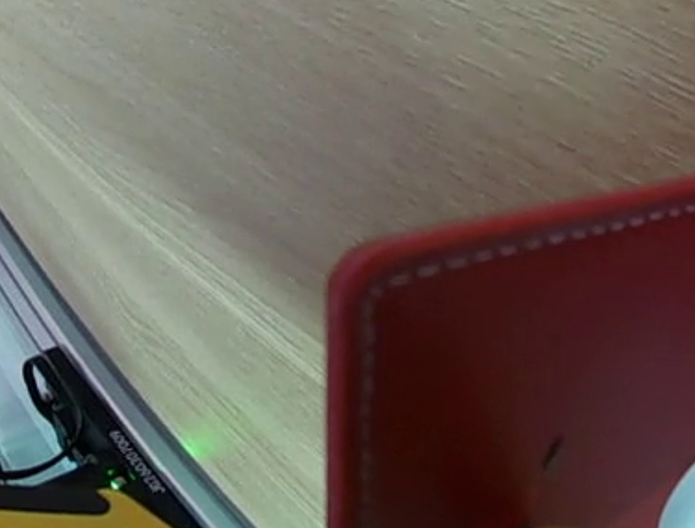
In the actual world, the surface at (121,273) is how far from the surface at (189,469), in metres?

That's roughly 0.090 metres.

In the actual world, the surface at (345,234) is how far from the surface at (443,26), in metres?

That's roughly 0.062 metres.

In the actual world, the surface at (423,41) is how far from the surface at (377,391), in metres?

That's roughly 0.101 metres.

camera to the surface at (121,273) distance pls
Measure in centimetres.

Depth: 30.7 centimetres.

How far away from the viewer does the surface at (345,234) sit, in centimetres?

19.3 centimetres, roughly.

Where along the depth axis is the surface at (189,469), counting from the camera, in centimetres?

Looks like 32.5 centimetres.

